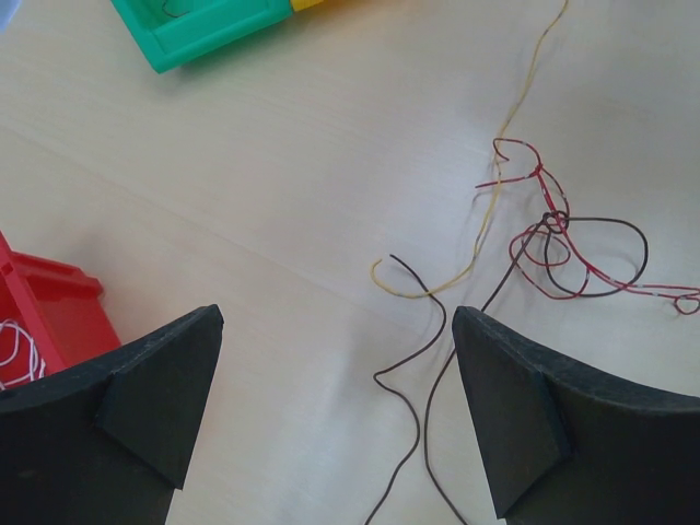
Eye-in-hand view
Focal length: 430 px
sideways offset the red plastic bin at pixel (49,295) vs gripper
Answer in a sentence. -> The left/right gap between the gripper fingers and the red plastic bin at pixel (49,295) measures 7.6in to the left.
Would a 7in advance of the TCP along its approach vector fall short of the red plastic bin at pixel (49,295)? (Y/N) -> N
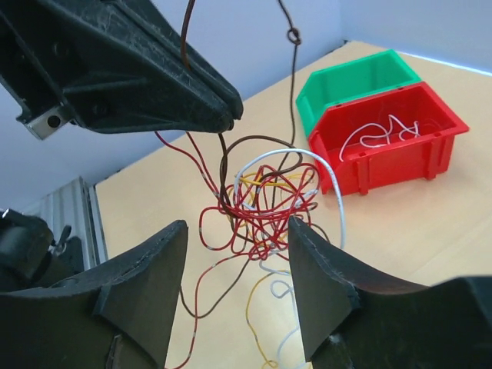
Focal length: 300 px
sideways offset the red plastic bin at pixel (420,157) vs gripper
Answer in a sentence. -> The left/right gap between the gripper fingers and the red plastic bin at pixel (420,157) measures 8.9in to the right.
Would a 9.9in advance of the TCP along its approach vector fall short of the red plastic bin at pixel (420,157)? (Y/N) -> N
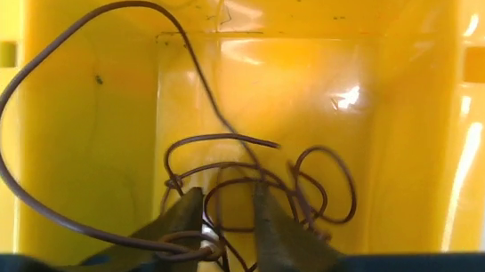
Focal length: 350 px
sideways offset the yellow bin at pixel (354,44) vs gripper
Answer in a sentence. -> The left/right gap between the gripper fingers and the yellow bin at pixel (354,44) measures 2.1in to the right.
Would a 4in advance of the TCP along its approach vector fall short of the yellow bin at pixel (354,44)? (Y/N) -> N
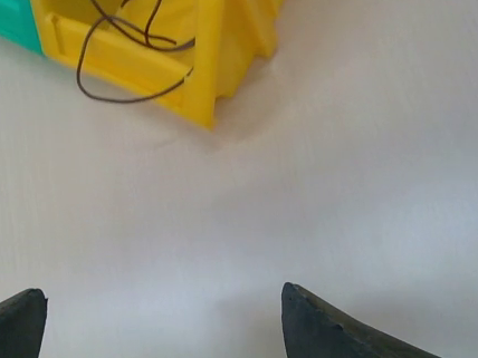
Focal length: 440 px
sideways offset the yellow bin at pixel (228,11) vs gripper
Answer in a sentence. -> The left/right gap between the gripper fingers and the yellow bin at pixel (228,11) measures 1.1in to the right.
Would a 3in advance of the TCP along its approach vector fall short of the yellow bin at pixel (228,11)? (Y/N) -> Y
